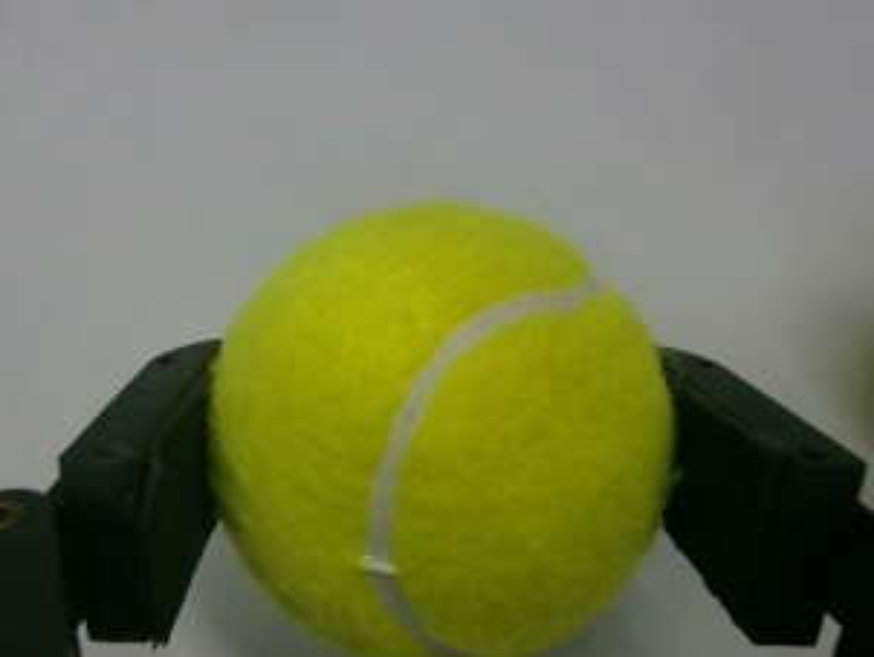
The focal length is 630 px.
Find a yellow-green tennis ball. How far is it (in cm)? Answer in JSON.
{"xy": [441, 415], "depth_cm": 6.8}
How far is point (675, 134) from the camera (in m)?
0.168
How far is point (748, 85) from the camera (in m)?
0.175
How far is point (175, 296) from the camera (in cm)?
15.3
